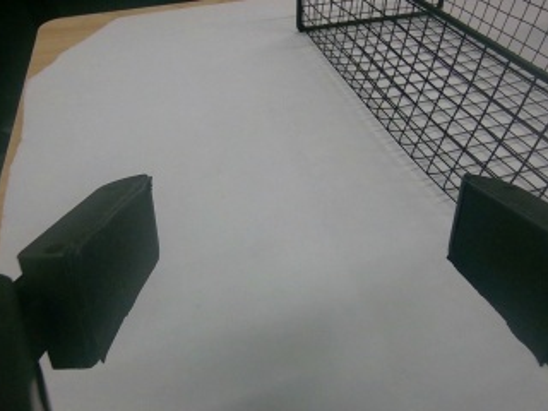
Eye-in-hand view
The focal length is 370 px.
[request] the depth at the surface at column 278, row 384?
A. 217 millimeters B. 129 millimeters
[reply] B
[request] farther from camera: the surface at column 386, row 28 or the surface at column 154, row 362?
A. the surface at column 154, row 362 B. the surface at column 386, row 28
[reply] B
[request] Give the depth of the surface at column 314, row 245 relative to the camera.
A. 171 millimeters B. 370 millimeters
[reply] A
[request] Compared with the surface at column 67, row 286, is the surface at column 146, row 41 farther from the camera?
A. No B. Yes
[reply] B
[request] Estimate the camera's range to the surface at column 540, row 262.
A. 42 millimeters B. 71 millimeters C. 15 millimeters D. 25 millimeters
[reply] B
